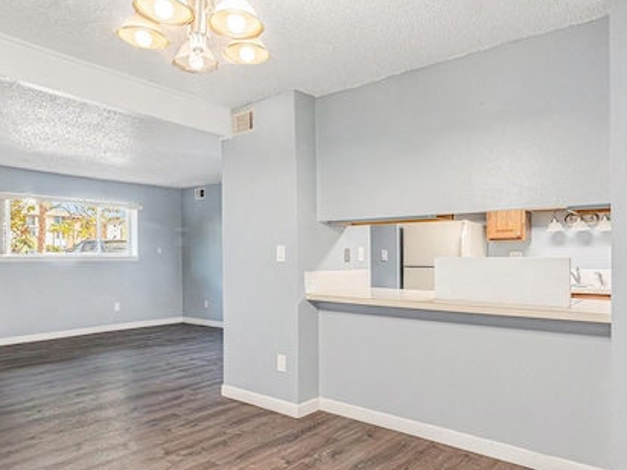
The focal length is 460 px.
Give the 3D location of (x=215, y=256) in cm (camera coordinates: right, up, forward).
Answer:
(-165, -37, 765)

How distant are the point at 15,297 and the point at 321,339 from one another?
491 centimetres

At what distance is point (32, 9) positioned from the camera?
7.56 feet

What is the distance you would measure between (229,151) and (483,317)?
242cm

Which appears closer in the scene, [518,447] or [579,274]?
[518,447]

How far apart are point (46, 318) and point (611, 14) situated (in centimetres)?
712

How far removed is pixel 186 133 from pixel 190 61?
2671 millimetres

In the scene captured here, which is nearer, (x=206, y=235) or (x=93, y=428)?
(x=93, y=428)

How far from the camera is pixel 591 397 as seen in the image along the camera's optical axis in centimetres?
241

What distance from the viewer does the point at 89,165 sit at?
606cm

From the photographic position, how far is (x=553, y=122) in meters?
2.55

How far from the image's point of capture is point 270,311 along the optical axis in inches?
142

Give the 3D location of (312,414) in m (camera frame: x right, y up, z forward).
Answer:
(-0.01, -1.37, 3.44)

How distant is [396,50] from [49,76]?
209 centimetres

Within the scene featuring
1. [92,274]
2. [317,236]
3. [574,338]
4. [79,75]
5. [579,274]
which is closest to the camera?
[574,338]

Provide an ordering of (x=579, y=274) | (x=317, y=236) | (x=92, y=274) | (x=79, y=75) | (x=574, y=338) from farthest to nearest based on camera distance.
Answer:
(x=92, y=274)
(x=579, y=274)
(x=317, y=236)
(x=79, y=75)
(x=574, y=338)

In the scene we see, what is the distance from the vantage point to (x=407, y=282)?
494 centimetres

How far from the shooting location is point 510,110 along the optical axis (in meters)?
2.71

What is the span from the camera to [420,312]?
3.05m

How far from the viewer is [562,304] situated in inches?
101

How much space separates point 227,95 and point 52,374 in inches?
132

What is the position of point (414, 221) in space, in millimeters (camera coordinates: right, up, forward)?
(718, 93, 3301)

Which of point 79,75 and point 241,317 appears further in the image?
point 241,317
